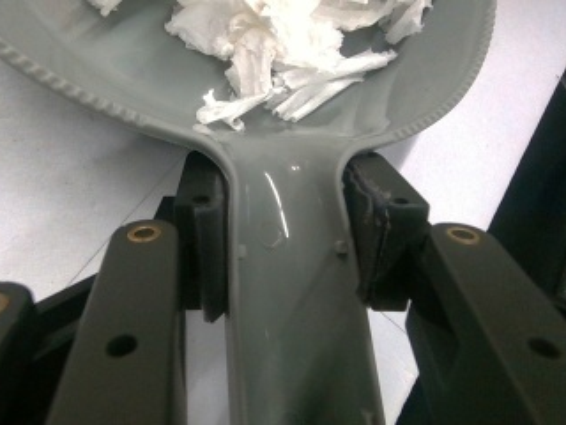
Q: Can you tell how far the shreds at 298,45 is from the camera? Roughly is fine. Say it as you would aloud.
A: Twelve centimetres
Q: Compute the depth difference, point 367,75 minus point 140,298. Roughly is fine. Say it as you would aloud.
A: Seven centimetres
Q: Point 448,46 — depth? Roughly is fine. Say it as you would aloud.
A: Thirteen centimetres
